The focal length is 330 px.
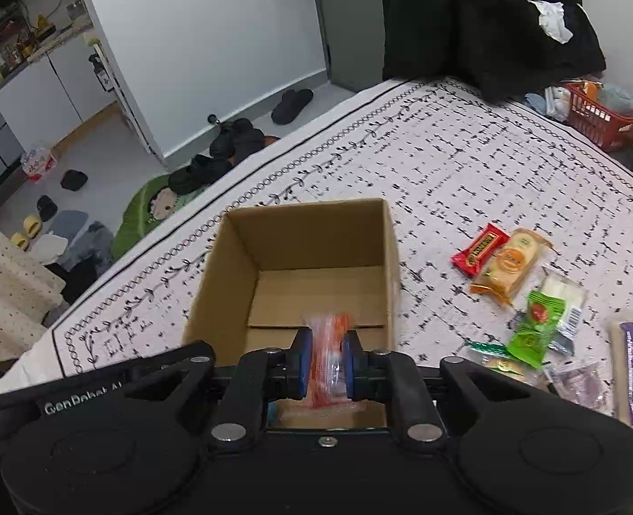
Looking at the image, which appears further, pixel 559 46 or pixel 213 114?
pixel 213 114

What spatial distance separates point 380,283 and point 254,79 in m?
1.34

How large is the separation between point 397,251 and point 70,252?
1402 mm

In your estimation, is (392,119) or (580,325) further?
(392,119)

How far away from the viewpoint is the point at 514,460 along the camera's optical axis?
0.138 feet

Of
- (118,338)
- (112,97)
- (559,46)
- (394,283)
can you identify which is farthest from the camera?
(112,97)

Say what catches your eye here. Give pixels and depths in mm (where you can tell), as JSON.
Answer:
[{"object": "red basket", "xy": [605, 115]}, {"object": "orange biscuit pack", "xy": [508, 268], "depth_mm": 292}, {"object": "red bar", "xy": [479, 247], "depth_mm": 322}, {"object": "black coat", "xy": [488, 19], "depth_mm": 399}, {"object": "open cardboard box", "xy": [224, 283], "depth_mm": 299}]

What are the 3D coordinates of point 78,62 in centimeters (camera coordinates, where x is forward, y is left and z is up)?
(154.5, 164.6, 132.0)

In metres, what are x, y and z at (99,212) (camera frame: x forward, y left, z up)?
(1.278, 0.988, 0.200)

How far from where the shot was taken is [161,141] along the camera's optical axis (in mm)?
1238

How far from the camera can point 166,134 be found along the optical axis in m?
1.23

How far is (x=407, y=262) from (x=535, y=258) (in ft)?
0.46

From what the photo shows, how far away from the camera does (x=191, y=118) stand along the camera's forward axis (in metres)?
1.26

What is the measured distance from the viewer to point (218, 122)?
128.3cm

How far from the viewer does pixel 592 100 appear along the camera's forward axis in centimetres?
37.1

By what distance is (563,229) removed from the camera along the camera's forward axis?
0.32 m

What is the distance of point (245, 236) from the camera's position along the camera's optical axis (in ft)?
1.09

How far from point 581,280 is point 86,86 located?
268.0 centimetres
